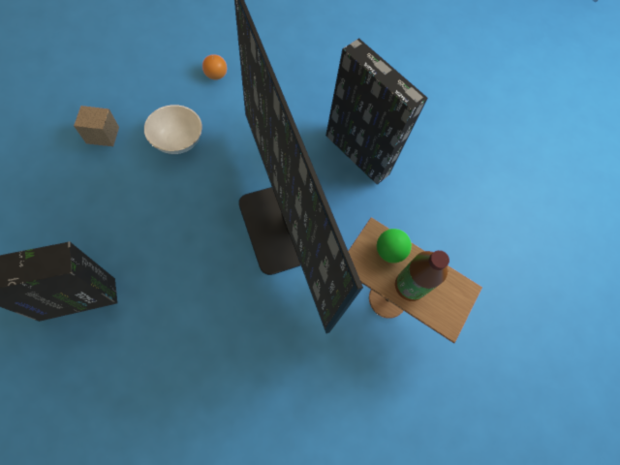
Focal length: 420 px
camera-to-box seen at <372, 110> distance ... 0.92 m
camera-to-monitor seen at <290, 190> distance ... 0.78 m
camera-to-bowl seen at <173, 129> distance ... 1.11 m
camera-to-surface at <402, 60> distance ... 1.28 m
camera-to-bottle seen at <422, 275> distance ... 0.69 m
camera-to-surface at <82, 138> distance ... 1.06 m
